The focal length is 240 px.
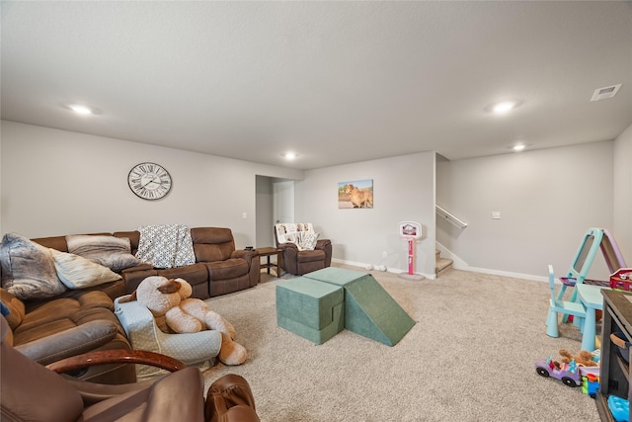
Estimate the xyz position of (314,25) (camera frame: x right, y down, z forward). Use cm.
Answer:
(-1, -105, 134)

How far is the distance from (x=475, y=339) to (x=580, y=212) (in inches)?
131

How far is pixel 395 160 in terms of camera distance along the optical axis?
15.6 feet

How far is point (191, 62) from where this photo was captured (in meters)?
1.68

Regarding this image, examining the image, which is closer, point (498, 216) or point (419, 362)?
point (419, 362)

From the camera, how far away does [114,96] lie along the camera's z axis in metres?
2.16

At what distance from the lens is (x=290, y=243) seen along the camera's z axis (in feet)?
15.1

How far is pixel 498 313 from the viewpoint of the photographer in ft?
9.20

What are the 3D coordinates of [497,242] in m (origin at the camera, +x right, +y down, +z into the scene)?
(3.45, 0.60, 4.52)

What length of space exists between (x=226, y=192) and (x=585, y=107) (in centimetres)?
509

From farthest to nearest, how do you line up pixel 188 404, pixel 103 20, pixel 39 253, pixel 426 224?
pixel 426 224 > pixel 39 253 > pixel 103 20 > pixel 188 404

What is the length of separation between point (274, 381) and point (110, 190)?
11.6ft

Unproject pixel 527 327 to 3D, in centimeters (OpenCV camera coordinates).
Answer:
(221, 121, 247)

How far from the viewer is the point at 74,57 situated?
162 cm

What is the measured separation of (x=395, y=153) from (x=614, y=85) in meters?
2.71

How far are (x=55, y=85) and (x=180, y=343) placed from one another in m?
2.34

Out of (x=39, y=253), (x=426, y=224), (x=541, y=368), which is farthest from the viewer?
(x=426, y=224)

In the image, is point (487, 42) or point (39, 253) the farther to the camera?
point (39, 253)

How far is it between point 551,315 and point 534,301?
1043 millimetres

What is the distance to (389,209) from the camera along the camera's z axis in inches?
191

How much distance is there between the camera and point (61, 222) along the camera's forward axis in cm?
308

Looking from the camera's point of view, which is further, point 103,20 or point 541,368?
point 541,368

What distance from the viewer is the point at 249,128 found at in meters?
3.04
